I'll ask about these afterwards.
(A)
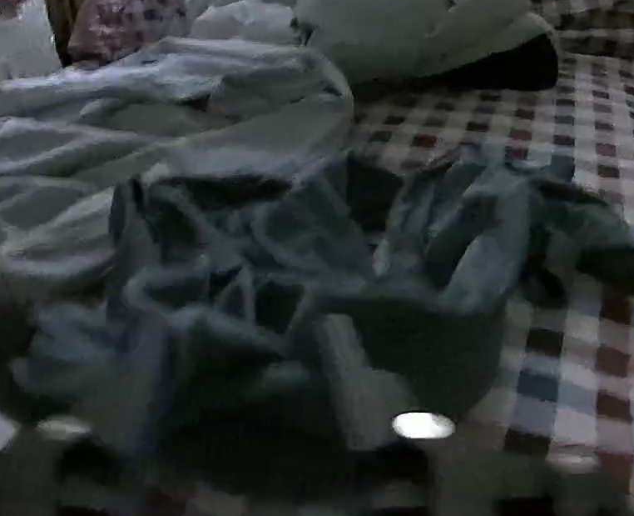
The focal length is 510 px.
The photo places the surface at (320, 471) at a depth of 223 mm.
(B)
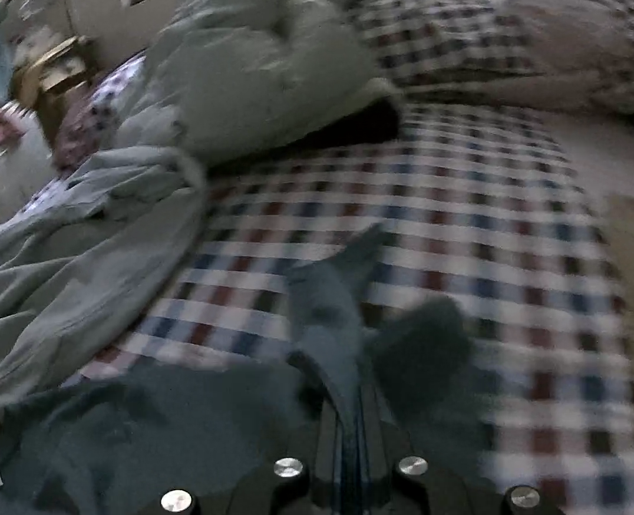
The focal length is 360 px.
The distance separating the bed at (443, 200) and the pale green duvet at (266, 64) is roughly 282 mm.
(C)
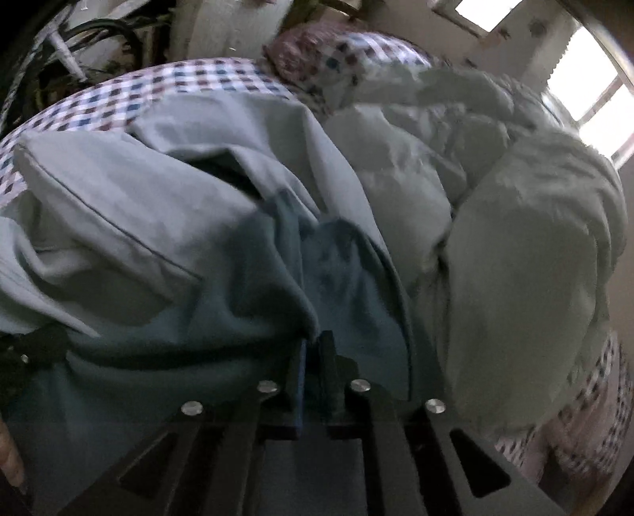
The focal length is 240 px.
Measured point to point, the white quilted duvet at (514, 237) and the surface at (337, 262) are 149 mm apart.
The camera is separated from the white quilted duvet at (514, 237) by 144 mm.
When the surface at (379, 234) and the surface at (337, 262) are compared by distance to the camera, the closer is the surface at (337, 262).
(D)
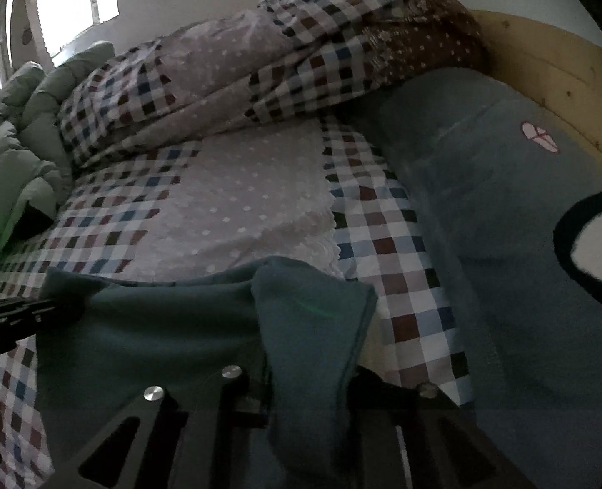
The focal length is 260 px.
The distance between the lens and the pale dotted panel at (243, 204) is 324 mm.
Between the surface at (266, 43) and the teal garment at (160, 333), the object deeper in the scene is the surface at (266, 43).
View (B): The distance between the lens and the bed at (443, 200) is 404 mm.
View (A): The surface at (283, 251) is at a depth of 329 mm.
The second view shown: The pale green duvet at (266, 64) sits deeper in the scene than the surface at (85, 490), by 231 mm.
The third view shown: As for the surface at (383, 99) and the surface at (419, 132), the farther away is the surface at (383, 99).
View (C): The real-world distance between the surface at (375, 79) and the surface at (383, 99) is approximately 69 mm.
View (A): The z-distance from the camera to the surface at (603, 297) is 321 mm.
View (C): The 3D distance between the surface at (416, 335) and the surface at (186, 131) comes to 306 mm.
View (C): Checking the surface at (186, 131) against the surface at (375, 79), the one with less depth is the surface at (186, 131).
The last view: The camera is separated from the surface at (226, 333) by 143 mm.
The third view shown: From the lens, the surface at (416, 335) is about 159 mm away.
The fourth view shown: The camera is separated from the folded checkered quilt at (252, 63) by 353 mm.
